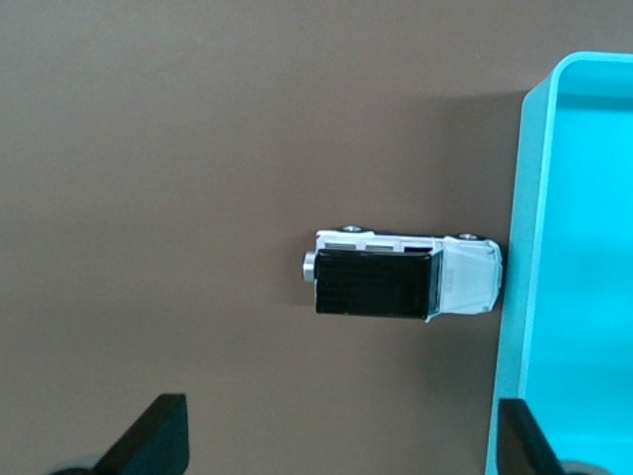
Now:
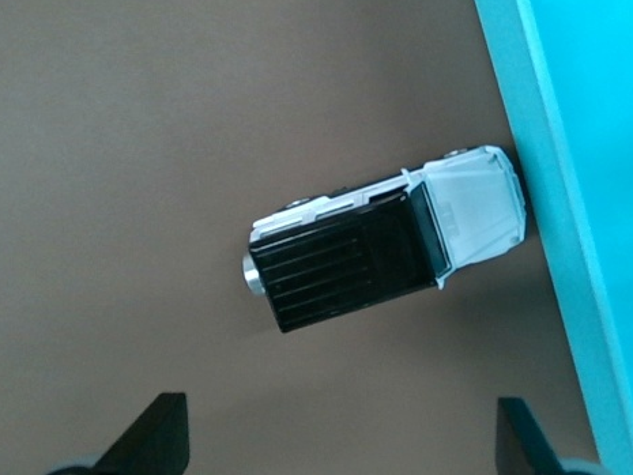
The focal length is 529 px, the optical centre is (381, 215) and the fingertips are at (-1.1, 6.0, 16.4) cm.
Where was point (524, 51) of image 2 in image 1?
[536, 187]
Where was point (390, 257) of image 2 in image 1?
[404, 291]
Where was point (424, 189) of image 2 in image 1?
[441, 255]
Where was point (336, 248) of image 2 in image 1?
[373, 272]
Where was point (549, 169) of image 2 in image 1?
[523, 270]
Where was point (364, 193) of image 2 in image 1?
[401, 242]
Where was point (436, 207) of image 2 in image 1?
[444, 269]
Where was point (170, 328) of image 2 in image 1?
[228, 278]
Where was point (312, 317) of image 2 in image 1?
[339, 310]
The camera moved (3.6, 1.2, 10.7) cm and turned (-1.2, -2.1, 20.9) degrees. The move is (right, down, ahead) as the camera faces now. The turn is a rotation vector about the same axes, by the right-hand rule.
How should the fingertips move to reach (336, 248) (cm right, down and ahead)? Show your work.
Same point in image 1: (373, 272)
Lens distortion: small
Without the rotation = (373, 272) rotated by (1.2, 2.1, -20.9) degrees = (411, 257)
Shift in x = 411 - 336 = 75 px
Pixels from centre = 411 - 381 = 30 px
Depth = (focal length * move right - pixels from centre * move ahead) / shift = (529 * 3.6 - 30 * 10.7) / 75 = (1904.4 - 321) / 75 = 1583.4 / 75 = 21.1 cm
Right of the camera = (x - centre x) * depth / focal length = (336 - 381) * 21.1 / 529 = -1.8 cm
Down from the camera = (y - centre y) * depth / focal length = (248 - 215) * 21.1 / 529 = 1.3 cm
From the fingertips = (right, down, depth) - fingertips = (-1.8, 1.3, 21.1) - (-1.1, 6.0, 16.4) = (-0.7, -4.7, 4.7) cm
Is that point where the fingertips would close? no
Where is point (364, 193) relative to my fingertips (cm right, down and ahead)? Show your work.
Same point in image 1: (401, 242)
Lens distortion: small
Without the rotation = (401, 242) rotated by (1.2, 2.1, -20.9) degrees = (426, 219)
Shift in x = 426 - 364 = 62 px
Pixels from centre = 426 - 381 = 45 px
Depth = (focal length * move right - pixels from centre * move ahead) / shift = (529 * 3.6 - 45 * 10.7) / 62 = (1904.4 - 481.5) / 62 = 1422.9 / 62 = 23.0 cm
Right of the camera = (x - centre x) * depth / focal length = (364 - 381) * 23.0 / 529 = -0.7 cm
Down from the camera = (y - centre y) * depth / focal length = (193 - 215) * 23.0 / 529 = -1.0 cm
From the fingertips = (right, down, depth) - fingertips = (-0.7, -1.0, 23.0) - (-1.1, 6.0, 16.4) = (0.4, -7.0, 6.6) cm
Is that point where the fingertips would close? no
